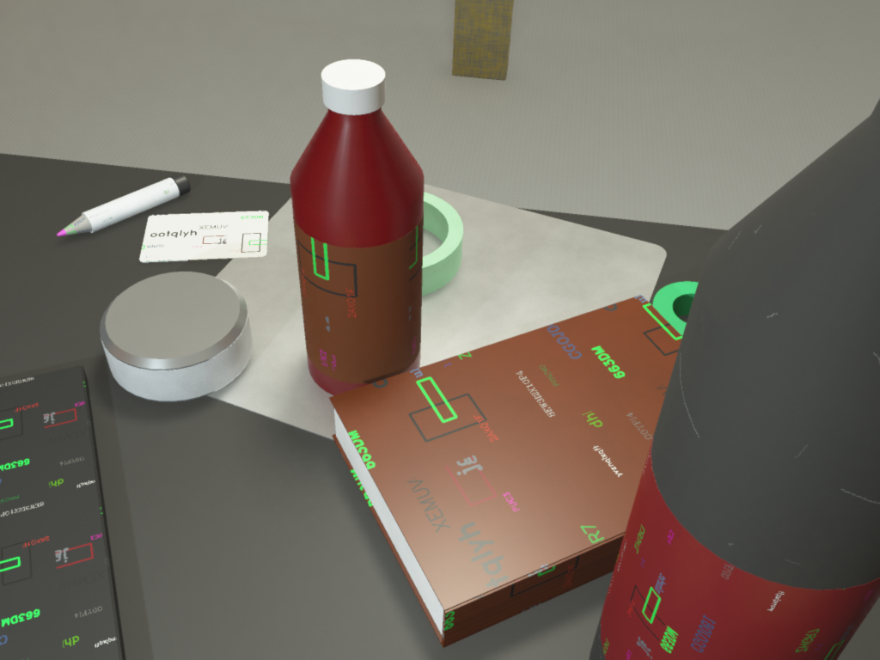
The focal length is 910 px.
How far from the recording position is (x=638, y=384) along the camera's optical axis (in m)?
0.51

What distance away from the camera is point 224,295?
545 mm

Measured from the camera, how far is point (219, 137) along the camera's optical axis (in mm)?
2153

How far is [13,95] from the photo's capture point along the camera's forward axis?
7.433 feet

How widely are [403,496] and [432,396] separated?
0.07 meters

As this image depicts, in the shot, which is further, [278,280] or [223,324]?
[278,280]

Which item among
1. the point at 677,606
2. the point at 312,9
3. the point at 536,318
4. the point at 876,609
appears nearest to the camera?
the point at 677,606

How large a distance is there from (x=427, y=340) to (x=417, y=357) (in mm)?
33

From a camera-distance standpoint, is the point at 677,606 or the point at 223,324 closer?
the point at 677,606

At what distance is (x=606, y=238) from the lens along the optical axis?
65.6 cm

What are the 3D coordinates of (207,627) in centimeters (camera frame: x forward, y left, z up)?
(42.6, 10.9, -14.0)

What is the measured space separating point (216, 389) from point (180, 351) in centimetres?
3.4

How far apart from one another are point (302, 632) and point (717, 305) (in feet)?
0.89

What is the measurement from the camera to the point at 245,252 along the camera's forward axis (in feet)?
2.07

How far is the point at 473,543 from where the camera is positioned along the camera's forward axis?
0.43 meters

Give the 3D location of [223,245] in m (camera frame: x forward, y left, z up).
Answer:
(0.636, 0.152, 0.059)

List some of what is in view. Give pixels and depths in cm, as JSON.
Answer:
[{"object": "can", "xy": [177, 336], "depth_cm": 51.8}, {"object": "card", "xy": [205, 236], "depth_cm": 64.3}]

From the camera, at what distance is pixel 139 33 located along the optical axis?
2.54 meters
